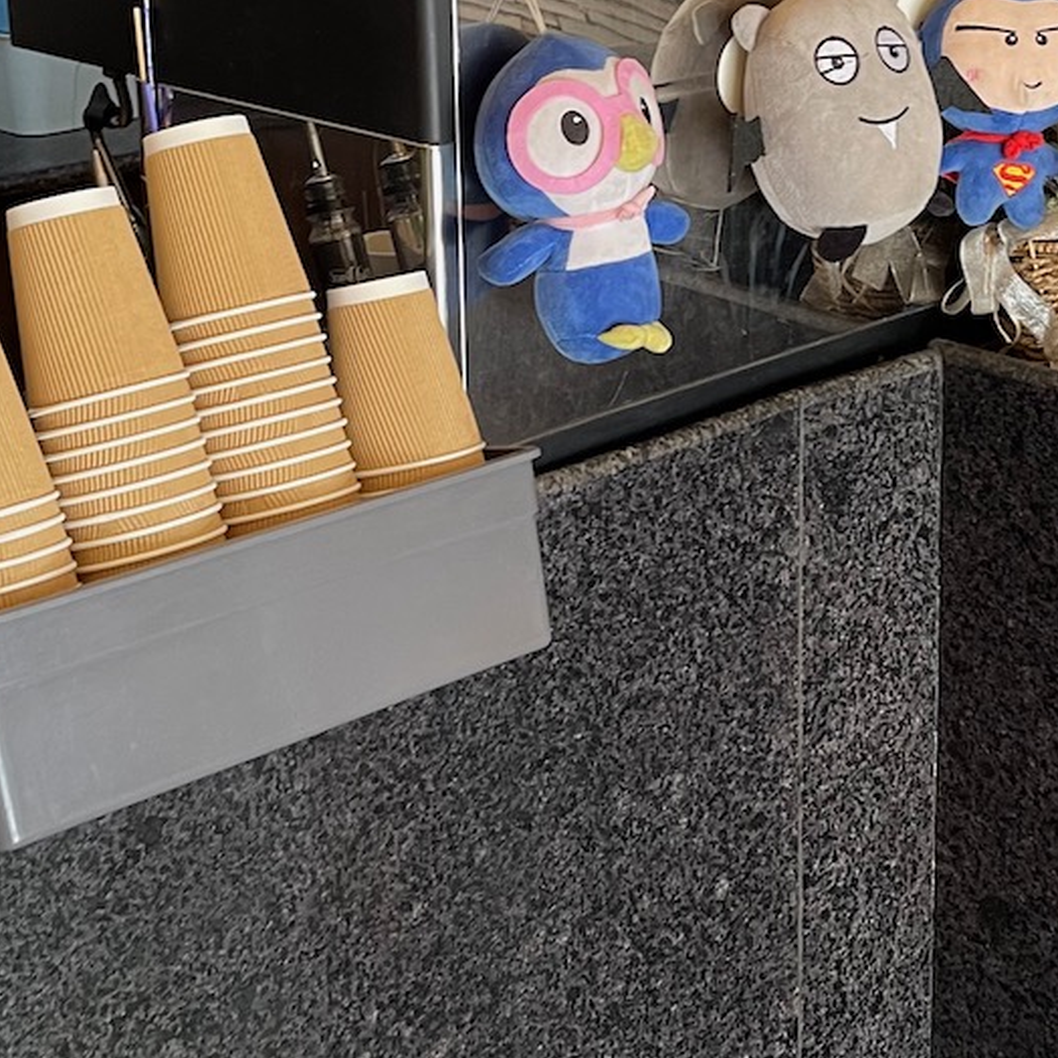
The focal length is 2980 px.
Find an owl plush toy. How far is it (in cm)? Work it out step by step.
Location: (578, 194)
Edge pixels: (550, 33), (608, 360)
Span in pixels = √((608 − 550)² + (360 − 33)²) = 332 px
True span ≈ 22.8 cm
Depth = focal length × true span ÷ span in pixels = 2980 × 22.8 ÷ 332 = 204.7 cm
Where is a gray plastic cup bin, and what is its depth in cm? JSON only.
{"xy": [208, 655], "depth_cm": 177.6}
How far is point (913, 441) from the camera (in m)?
2.316
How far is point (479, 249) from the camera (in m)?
2.052
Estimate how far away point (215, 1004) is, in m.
1.923
